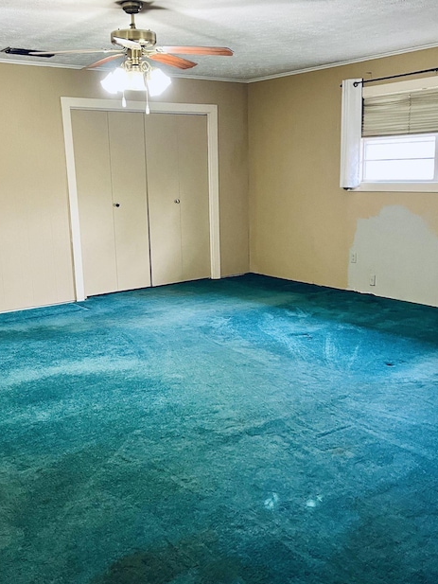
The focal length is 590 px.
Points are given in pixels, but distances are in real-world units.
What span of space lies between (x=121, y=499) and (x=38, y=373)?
1.76m

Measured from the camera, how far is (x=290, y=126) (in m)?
6.63

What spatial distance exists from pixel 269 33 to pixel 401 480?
3.43 meters

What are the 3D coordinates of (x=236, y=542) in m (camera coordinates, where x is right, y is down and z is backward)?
(0.06, 0.95, -2.23)

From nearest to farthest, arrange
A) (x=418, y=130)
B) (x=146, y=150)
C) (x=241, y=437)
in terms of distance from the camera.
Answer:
(x=241, y=437) < (x=418, y=130) < (x=146, y=150)

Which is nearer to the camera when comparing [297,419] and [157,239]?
[297,419]

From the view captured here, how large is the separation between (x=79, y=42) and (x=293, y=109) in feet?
8.80

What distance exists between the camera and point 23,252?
5.79m

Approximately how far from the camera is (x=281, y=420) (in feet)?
10.6

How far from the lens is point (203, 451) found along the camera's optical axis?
115 inches

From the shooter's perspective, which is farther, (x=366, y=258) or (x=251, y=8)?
(x=366, y=258)

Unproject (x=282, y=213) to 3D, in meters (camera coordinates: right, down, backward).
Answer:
(0.75, -0.93, -6.96)

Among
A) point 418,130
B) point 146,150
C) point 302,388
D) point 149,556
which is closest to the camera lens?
point 149,556

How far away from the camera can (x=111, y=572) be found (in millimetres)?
2075

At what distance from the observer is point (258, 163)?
714cm

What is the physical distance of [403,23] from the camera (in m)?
4.37

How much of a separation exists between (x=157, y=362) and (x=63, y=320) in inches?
62.4

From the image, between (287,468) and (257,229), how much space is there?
4.86m

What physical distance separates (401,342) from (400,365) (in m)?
0.54

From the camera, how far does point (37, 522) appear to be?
2360 millimetres

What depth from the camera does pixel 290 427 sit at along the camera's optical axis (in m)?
3.16

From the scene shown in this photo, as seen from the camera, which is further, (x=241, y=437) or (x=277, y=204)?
(x=277, y=204)

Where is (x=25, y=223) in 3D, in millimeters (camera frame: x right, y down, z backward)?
(-1911, -671, -5763)
